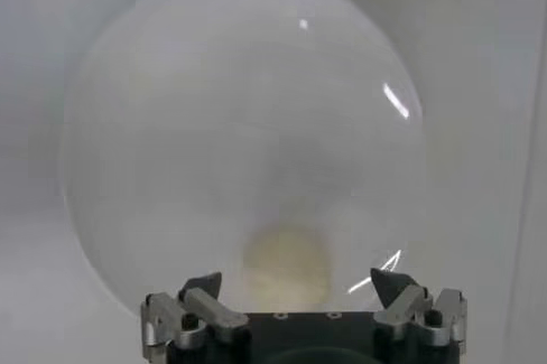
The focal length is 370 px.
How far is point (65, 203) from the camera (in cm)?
27.2
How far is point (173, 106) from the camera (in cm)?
29.6
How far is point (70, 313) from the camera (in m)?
0.289
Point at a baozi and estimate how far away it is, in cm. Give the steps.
Location: (287, 264)
Endpoints: (246, 271), (330, 267)
Span in pixels = √((330 - 246)² + (271 - 267)²) = 84 px
Actual span ≈ 7.9 cm
Depth = focal length × actual span / span in pixels = 370 × 7.9 / 84 = 34.8 cm
